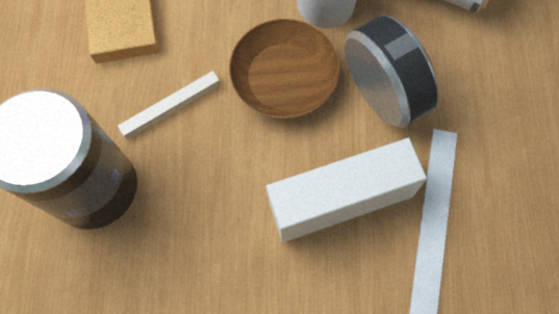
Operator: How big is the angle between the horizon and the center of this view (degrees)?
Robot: 73
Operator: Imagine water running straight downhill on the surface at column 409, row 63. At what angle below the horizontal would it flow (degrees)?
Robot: 20
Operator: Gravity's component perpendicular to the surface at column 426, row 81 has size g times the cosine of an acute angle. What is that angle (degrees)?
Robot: 44
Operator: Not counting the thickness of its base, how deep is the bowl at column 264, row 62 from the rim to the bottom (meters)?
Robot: 0.018
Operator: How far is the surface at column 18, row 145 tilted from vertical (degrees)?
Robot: 90
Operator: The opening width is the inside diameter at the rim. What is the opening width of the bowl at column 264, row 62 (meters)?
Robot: 0.087
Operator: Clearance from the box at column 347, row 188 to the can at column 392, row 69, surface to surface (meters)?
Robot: 0.016
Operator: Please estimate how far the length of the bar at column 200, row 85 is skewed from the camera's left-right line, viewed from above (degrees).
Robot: 33
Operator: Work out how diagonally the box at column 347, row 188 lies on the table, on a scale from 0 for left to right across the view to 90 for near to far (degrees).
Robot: 18
